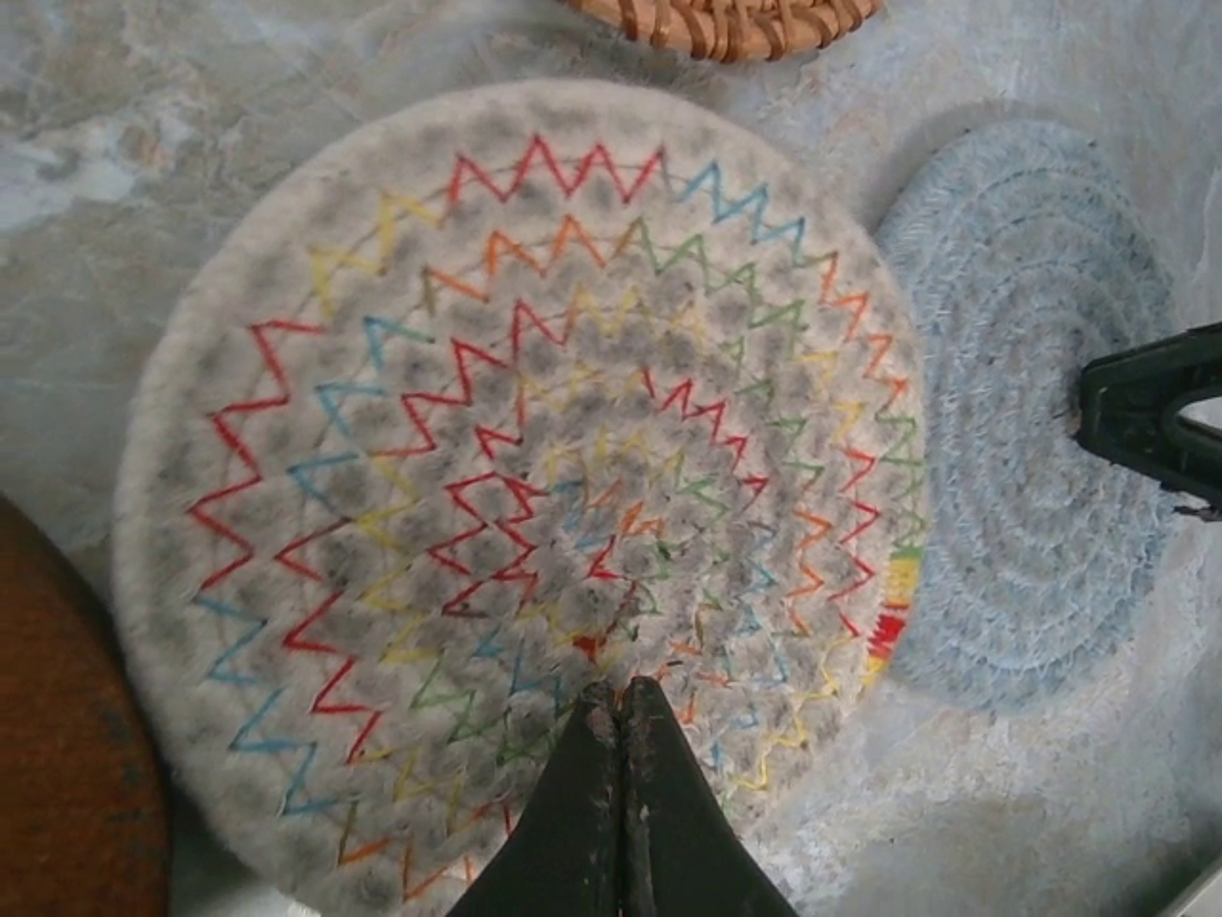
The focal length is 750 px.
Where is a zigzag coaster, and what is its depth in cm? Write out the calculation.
Location: (531, 405)
Opposite edges: (119, 596), (916, 370)
Size in pixels = √((916 − 119)² + (596 − 370)²) = 828 px
Real size ≈ 10.1 cm
Distance from the camera = focal length × real size ÷ size in pixels = 750 × 10.1 ÷ 828 = 9.1 cm
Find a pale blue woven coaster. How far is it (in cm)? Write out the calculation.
Location: (1016, 247)
Opposite edges: (1020, 123), (1038, 698)
Size in pixels = √((1038 − 1020)² + (698 − 123)²) = 575 px
Real size ≈ 10.9 cm
Distance from the camera = focal length × real size ÷ size in pixels = 750 × 10.9 ÷ 575 = 14.2 cm
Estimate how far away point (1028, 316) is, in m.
0.133
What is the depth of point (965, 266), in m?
0.125
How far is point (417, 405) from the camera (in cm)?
8.0
